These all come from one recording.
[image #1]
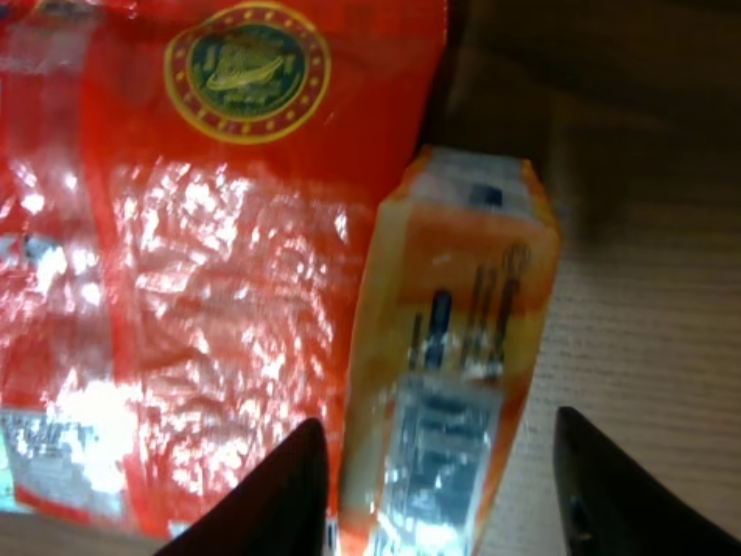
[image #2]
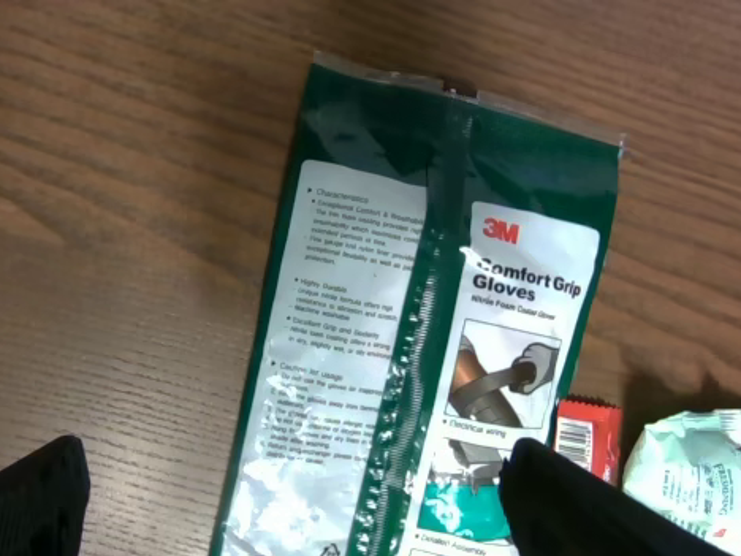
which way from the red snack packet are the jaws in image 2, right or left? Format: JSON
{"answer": "left"}
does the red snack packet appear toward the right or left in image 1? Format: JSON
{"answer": "left"}
